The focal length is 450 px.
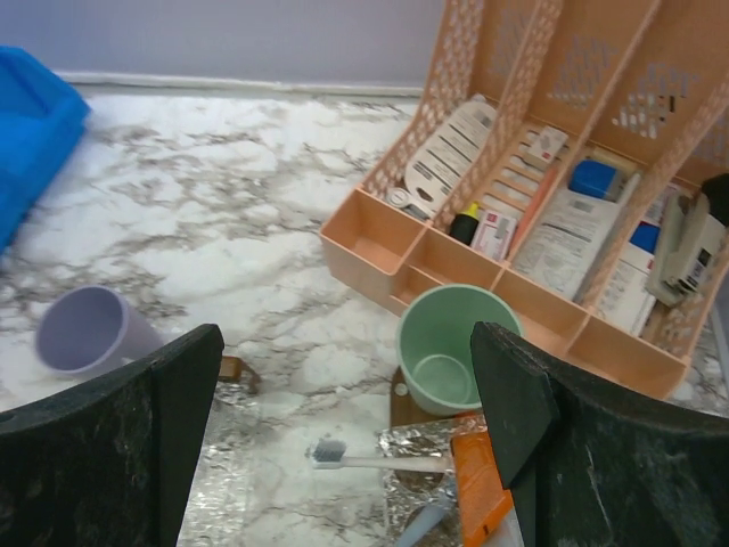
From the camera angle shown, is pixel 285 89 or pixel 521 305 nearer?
pixel 521 305

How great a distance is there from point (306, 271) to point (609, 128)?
0.39 meters

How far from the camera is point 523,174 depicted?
0.55m

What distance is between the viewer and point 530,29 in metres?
0.37

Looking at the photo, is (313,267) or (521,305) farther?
(313,267)

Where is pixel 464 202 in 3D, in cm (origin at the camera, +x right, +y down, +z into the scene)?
(11.1, -8.4, 51.2)

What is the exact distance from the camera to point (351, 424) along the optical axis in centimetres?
43.0

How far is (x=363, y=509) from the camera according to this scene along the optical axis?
1.303 feet

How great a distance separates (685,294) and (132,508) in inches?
18.87

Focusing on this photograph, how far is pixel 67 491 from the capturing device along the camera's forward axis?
2.75 inches

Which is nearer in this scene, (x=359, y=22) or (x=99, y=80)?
(x=359, y=22)

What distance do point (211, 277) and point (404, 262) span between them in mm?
231

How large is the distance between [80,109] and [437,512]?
0.63m

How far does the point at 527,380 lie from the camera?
0.10 meters

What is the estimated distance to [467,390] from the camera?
1.350 ft

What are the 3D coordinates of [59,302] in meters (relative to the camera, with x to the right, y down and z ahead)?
(-0.263, 0.023, 0.381)

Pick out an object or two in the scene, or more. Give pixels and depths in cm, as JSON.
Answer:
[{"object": "toothbrush", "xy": [382, 459], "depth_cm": 30.3}, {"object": "mint green cup", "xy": [455, 362], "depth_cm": 42.1}, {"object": "orange tube", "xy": [478, 494], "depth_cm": 27.3}]

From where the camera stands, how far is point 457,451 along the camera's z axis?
1.036ft
